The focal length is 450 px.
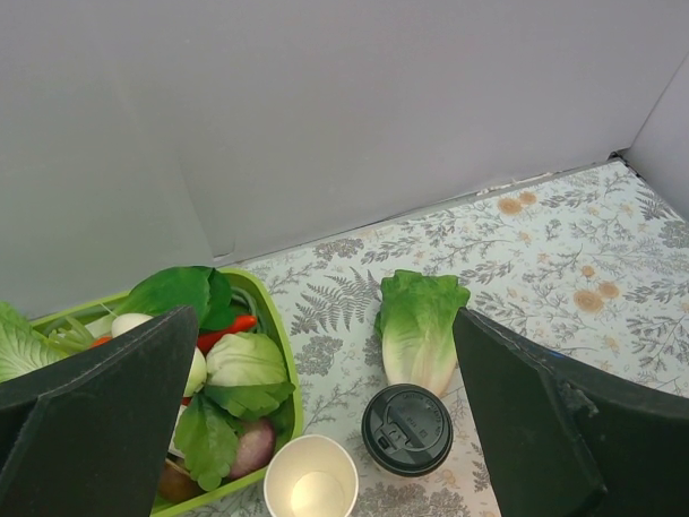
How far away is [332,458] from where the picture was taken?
1.474 feet

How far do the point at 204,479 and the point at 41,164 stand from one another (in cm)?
38.4

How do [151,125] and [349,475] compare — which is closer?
[349,475]

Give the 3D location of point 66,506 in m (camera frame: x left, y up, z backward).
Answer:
(0.050, -0.044, -0.076)

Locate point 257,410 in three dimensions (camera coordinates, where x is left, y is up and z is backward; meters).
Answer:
(0.088, -0.153, -0.441)

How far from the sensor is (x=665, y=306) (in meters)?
0.648

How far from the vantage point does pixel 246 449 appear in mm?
462

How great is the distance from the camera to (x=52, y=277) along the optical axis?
61.3 cm

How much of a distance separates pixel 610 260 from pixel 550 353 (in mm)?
696

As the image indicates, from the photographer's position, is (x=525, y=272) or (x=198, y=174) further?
(x=525, y=272)

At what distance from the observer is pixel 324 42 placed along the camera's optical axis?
49.7 centimetres

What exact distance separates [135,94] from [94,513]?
474 millimetres

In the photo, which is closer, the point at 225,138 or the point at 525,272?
the point at 225,138

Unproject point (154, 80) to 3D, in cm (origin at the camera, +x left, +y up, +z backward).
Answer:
(20.1, 18.8, -46.2)

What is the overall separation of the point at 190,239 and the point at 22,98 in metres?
0.275

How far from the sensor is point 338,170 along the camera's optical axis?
65.1 cm

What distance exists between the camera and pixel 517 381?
0.335 feet

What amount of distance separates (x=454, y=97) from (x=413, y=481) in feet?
1.635

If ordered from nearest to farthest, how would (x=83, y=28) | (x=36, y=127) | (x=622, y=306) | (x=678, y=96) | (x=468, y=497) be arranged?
(x=83, y=28) → (x=36, y=127) → (x=468, y=497) → (x=622, y=306) → (x=678, y=96)

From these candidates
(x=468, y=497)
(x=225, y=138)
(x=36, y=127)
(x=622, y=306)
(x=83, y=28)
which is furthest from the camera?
(x=622, y=306)

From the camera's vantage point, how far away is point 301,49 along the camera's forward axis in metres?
0.493

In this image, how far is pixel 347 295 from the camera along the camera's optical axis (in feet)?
2.170

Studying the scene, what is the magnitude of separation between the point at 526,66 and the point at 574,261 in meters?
0.300
